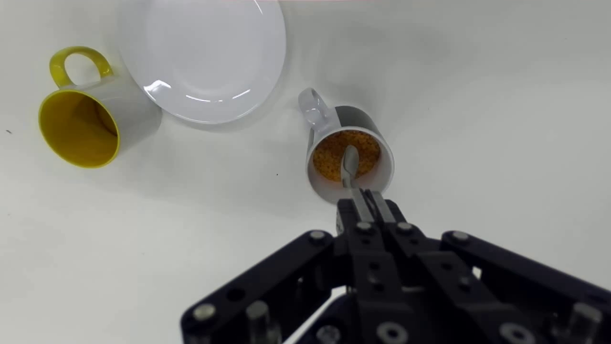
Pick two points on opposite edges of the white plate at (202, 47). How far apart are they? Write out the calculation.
True span: about 18.3 cm
Edges: (124, 61), (283, 61)
Span in pixels = 283 - 124 = 159 px
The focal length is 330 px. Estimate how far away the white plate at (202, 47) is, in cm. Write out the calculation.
Depth = focal length * true span / span in pixels = 330 * 18.3 / 159 = 38.0 cm
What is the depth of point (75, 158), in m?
0.348
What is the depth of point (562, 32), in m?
0.355
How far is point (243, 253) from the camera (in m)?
0.500
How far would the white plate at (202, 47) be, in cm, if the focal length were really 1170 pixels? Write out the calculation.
Depth = focal length * true span / span in pixels = 1170 * 18.3 / 159 = 134.7 cm
